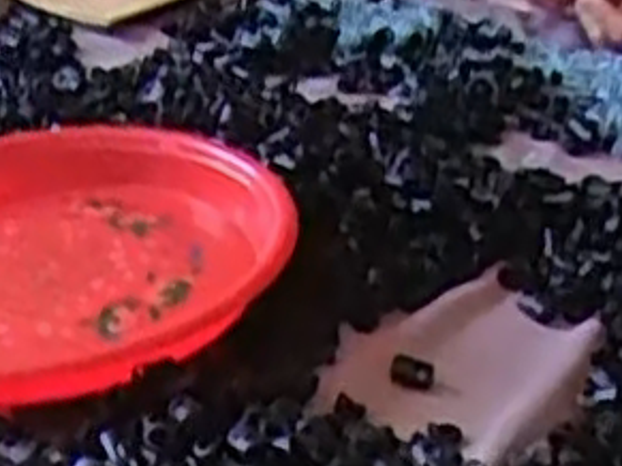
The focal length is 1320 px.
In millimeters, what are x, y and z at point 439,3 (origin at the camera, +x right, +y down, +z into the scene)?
(105, -190, 1109)

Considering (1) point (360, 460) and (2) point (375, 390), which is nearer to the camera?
(1) point (360, 460)

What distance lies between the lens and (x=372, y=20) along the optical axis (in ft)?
3.393

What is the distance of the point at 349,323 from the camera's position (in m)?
0.672

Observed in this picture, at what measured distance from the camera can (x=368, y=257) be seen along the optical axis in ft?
2.285

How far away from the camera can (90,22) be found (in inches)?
41.31

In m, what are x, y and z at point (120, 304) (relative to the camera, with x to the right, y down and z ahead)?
(-0.093, 0.035, 0.638)

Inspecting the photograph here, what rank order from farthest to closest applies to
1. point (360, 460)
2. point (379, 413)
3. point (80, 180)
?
point (80, 180) → point (379, 413) → point (360, 460)

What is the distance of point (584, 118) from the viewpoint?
0.885 m

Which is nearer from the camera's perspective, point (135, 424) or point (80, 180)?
point (135, 424)

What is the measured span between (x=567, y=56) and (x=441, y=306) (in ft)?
1.224

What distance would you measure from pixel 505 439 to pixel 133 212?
0.254 meters

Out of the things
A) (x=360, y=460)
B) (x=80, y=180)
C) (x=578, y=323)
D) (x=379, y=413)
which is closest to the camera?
(x=360, y=460)

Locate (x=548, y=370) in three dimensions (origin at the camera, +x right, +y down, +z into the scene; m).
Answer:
(0.112, 0.066, 0.645)

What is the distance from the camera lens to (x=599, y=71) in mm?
958

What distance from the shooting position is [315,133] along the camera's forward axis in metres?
0.781

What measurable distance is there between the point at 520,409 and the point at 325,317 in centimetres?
11.0

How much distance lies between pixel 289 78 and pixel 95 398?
1.490 feet

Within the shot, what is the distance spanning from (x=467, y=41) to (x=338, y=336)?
38.5 centimetres

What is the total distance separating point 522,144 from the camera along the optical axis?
0.884 m

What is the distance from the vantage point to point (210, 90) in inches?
32.47

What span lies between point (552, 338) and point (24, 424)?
266mm
